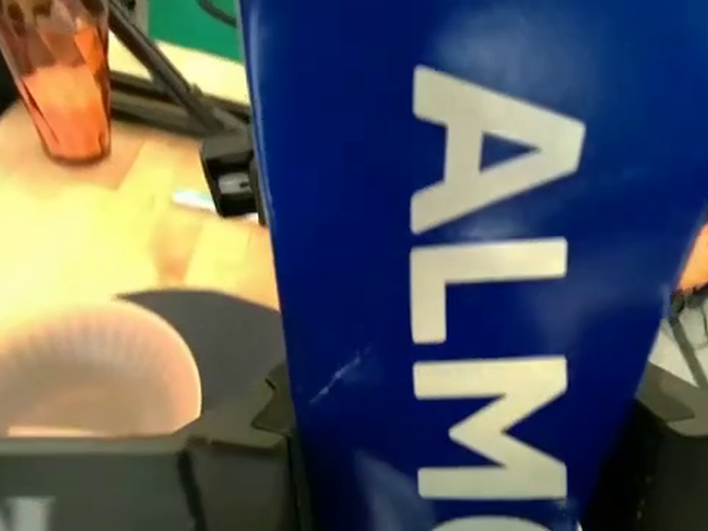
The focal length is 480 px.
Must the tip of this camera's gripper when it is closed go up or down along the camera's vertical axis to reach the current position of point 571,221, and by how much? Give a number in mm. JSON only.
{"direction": "up", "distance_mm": 22}

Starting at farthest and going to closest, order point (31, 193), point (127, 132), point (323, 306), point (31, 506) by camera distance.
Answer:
1. point (127, 132)
2. point (31, 193)
3. point (323, 306)
4. point (31, 506)

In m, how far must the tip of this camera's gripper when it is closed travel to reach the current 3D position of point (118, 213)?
0.45

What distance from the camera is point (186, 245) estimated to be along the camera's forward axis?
0.48m

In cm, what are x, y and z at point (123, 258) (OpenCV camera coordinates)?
(-20.9, -0.6, 45.2)

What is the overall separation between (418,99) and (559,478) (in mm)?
54

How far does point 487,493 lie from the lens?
0.219ft

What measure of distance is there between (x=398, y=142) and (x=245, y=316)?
40.5cm

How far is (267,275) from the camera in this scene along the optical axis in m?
0.48

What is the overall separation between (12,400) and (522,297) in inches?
15.20

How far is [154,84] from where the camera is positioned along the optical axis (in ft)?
1.89

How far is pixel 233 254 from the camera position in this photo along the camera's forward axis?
0.48 m

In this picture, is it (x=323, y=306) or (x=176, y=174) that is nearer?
(x=323, y=306)

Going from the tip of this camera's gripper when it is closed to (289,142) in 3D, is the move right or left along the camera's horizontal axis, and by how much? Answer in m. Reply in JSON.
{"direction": "left", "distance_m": 0.025}

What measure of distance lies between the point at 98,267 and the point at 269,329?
0.16 m

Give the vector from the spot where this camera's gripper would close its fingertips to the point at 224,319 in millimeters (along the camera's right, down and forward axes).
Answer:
(-130, 30, 324)

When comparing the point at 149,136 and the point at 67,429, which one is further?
the point at 149,136

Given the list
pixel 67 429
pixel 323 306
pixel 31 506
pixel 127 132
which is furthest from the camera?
pixel 127 132

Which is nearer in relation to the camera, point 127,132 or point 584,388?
point 584,388

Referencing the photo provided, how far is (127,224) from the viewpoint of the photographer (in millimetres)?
477

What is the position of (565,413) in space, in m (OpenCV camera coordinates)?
(0.028, 0.019, 0.062)

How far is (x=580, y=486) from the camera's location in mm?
66

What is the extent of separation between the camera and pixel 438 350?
0.196 ft

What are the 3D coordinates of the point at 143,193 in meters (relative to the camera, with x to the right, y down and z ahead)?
(-0.213, -0.073, 0.505)

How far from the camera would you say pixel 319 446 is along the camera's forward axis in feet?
0.22

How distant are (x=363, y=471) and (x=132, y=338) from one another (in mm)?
352
